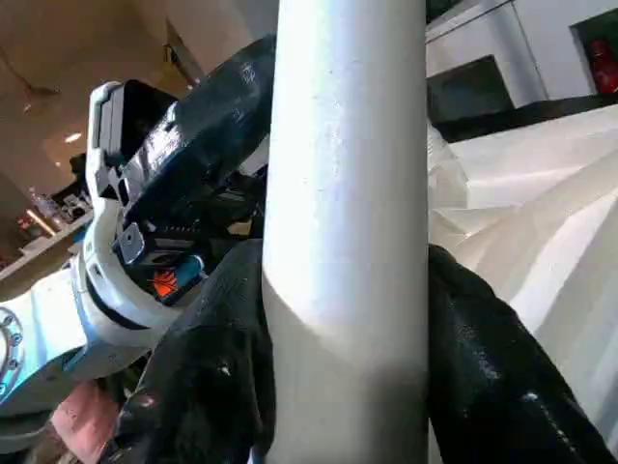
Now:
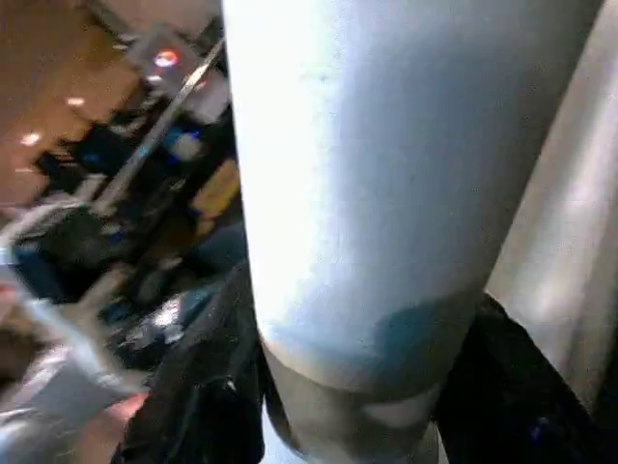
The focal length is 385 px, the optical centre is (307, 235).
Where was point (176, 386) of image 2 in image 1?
on the gripper
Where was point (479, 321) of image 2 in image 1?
on the gripper
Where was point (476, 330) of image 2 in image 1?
on the gripper
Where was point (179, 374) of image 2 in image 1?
on the gripper
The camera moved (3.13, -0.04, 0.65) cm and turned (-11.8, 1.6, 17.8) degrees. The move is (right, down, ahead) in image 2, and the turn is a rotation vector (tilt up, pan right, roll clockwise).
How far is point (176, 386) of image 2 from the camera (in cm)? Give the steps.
Match in image 1: it moves with the camera, so can't triangulate
Estimated depth ≈ 6.1 cm
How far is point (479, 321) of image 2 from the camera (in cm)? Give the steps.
Match in image 1: it moves with the camera, so can't triangulate
Estimated depth ≈ 7.5 cm
